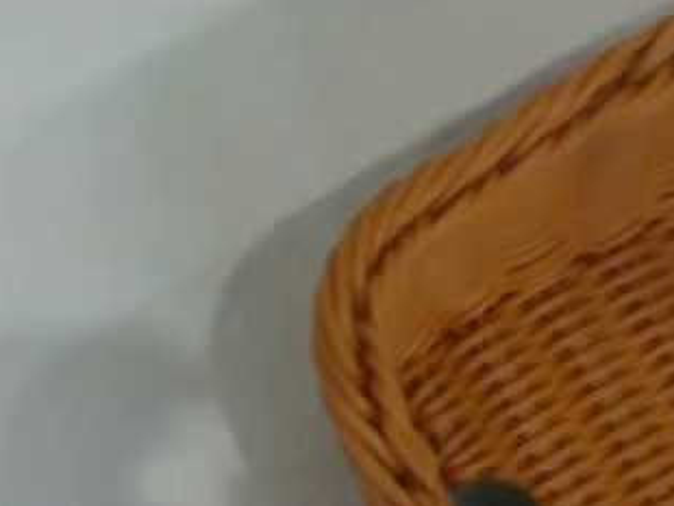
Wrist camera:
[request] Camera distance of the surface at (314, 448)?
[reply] Depth: 35.1 centimeters.
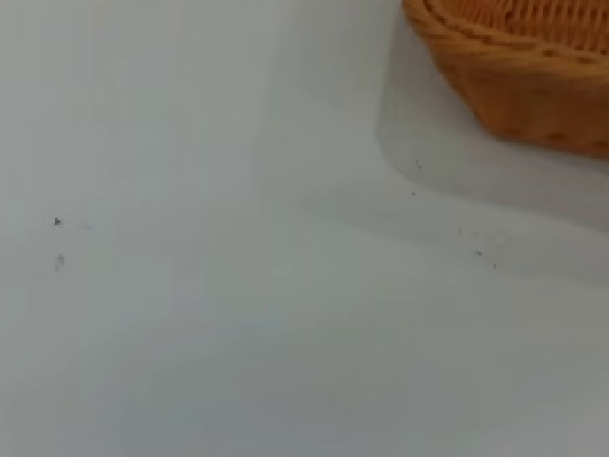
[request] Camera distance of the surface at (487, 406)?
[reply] Depth: 44.1 centimeters.
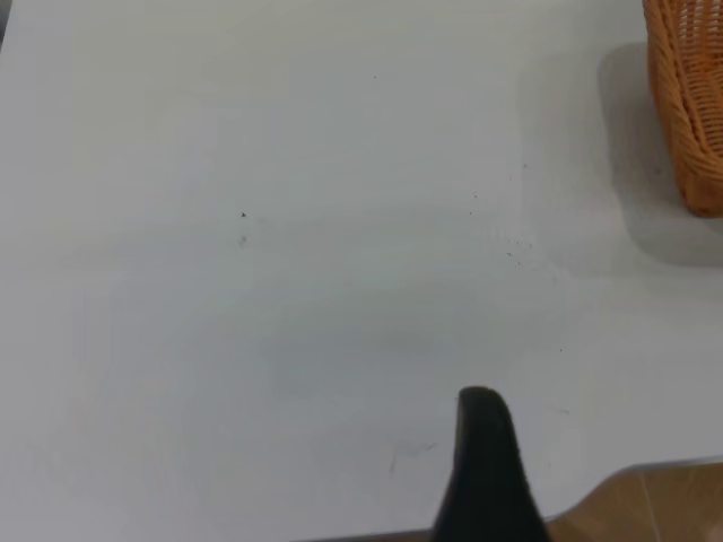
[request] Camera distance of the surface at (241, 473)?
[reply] Depth: 42.2 centimeters.
